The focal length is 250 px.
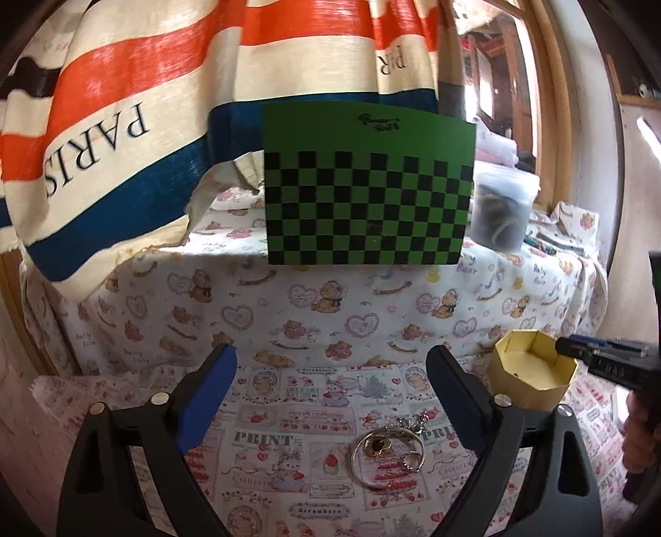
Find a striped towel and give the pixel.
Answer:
[123, 103]

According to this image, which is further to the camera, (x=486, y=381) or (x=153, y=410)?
(x=486, y=381)

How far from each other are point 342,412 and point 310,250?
0.523 feet

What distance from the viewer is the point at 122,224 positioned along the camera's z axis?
18.1 cm

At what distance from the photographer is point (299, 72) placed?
21.9 cm

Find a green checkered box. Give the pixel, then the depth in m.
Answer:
[367, 186], 0.182 m

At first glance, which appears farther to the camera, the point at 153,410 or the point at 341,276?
the point at 341,276

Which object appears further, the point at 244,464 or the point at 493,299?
the point at 493,299

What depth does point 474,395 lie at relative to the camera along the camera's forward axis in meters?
0.07

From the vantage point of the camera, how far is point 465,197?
0.19m

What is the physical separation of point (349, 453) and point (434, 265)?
0.643 ft

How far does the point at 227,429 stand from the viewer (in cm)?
19.3

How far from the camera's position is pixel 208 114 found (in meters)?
0.16

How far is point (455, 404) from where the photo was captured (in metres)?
0.08

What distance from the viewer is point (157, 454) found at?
0.136 ft

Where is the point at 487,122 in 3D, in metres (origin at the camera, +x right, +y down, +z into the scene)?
(0.647, -0.624, 0.744)

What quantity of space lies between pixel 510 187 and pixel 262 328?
1.055 ft

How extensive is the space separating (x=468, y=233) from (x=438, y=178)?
16.4cm

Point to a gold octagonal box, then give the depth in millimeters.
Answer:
(533, 374), 237 millimeters

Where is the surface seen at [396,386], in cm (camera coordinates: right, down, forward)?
(7.5, 12.3, 25.7)
